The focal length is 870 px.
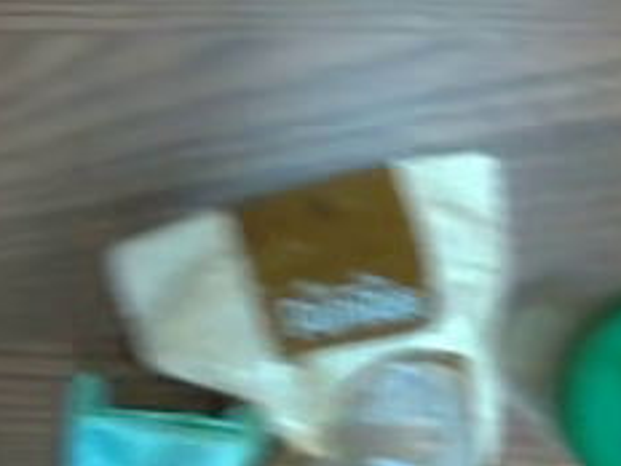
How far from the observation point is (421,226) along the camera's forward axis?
32.2 centimetres

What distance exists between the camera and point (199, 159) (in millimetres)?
339

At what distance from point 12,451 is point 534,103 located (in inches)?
9.75

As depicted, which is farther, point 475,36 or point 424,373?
point 475,36

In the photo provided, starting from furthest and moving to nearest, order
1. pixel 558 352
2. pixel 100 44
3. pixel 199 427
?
pixel 100 44, pixel 199 427, pixel 558 352

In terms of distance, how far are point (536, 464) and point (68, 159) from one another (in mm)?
223

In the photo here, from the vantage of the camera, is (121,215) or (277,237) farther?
(121,215)

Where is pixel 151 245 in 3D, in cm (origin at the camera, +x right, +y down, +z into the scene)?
(-5.8, 0.4, 31.0)

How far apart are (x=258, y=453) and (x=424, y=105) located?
148 mm

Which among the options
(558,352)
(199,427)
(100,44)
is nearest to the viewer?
(558,352)

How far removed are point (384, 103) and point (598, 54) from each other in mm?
86

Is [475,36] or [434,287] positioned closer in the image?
[434,287]

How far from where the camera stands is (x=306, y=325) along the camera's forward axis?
0.954 feet

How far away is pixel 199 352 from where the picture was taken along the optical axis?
291 mm

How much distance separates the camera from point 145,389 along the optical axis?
33.9 cm

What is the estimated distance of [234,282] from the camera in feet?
0.972

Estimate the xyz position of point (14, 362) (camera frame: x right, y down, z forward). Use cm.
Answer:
(-11.7, 5.1, 33.4)

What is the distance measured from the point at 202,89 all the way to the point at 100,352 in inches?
4.34

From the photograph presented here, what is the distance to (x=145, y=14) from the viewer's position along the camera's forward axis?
1.103ft

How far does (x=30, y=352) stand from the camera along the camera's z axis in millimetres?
335

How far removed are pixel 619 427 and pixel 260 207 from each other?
138mm

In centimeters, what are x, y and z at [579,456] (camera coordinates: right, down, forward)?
(8.4, 7.0, 27.6)

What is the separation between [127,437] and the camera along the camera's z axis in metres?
0.310
